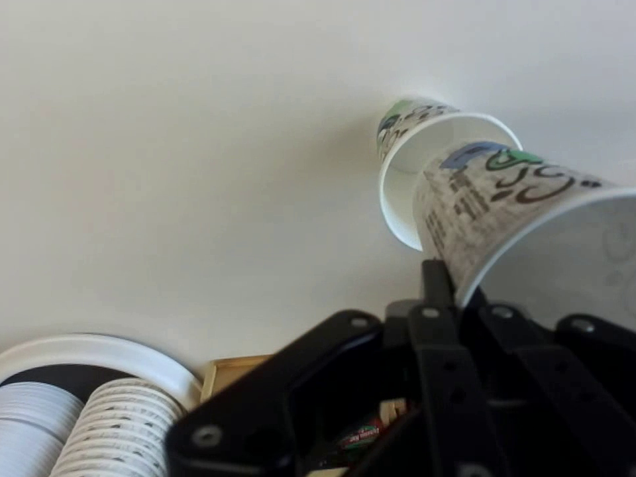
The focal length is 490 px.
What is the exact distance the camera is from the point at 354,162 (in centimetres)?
38.1

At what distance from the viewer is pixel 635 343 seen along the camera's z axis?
0.354ft

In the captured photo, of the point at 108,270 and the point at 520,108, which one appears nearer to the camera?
the point at 520,108

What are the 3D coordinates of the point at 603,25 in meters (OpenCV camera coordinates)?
(0.205, -0.153, 0.336)

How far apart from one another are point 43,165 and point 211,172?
0.122 meters

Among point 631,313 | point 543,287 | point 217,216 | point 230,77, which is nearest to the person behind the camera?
point 631,313

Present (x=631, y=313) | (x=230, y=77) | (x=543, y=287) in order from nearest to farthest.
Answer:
(x=631, y=313), (x=543, y=287), (x=230, y=77)

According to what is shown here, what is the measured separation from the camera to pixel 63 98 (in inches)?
13.97

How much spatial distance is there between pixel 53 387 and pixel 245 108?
1.022 ft

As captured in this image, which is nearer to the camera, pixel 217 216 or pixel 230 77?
pixel 230 77

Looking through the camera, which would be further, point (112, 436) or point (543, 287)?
point (112, 436)

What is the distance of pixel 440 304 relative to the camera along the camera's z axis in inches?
5.20

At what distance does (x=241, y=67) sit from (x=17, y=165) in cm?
18.4

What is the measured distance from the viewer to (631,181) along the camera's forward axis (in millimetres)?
396

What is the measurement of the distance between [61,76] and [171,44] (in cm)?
8.0

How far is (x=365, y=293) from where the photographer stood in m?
0.442

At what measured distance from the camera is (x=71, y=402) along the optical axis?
0.459 metres

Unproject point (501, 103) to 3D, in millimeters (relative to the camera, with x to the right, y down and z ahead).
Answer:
(140, -103, 362)

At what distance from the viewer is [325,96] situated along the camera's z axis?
356 millimetres

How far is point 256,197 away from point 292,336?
0.147m

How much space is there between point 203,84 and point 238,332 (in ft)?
0.738

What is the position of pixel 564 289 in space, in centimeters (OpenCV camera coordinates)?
(10.1, 2.1, 19.3)

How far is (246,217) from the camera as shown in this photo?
40.2 centimetres
